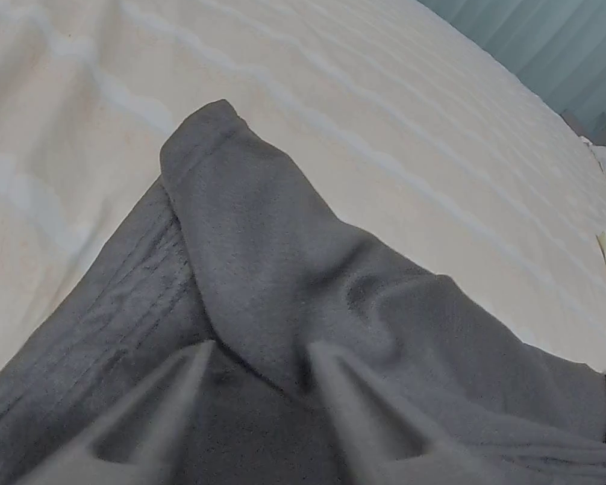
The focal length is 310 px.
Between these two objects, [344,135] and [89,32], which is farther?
[344,135]

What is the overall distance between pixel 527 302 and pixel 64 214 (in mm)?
310

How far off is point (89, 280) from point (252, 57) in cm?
19.4

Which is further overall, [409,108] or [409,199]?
[409,108]

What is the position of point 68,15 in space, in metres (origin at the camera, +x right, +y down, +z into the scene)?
(-0.153, -0.146, 0.135)

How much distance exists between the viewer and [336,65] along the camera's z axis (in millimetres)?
263

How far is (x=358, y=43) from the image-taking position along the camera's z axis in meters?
0.323

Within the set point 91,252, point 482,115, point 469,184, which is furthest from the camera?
point 482,115

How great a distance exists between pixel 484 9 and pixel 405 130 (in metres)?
1.391

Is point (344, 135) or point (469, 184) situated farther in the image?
point (469, 184)

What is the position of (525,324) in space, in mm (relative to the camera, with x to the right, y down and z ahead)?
(170, 67, 216)

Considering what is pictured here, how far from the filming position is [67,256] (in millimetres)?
95

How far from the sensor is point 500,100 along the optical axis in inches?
21.35

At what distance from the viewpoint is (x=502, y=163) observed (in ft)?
1.142

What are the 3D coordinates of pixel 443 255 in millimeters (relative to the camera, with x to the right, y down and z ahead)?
(92, 10, 202)

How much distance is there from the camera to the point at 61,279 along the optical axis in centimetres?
9.1

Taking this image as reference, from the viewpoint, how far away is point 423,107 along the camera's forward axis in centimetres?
30.9

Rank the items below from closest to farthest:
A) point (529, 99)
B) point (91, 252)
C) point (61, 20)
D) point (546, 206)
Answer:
point (91, 252), point (61, 20), point (546, 206), point (529, 99)

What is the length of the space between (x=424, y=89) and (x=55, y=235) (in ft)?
1.284

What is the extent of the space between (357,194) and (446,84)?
1.117 ft

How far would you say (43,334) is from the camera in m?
0.081

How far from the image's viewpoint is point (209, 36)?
196mm

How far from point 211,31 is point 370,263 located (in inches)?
8.08
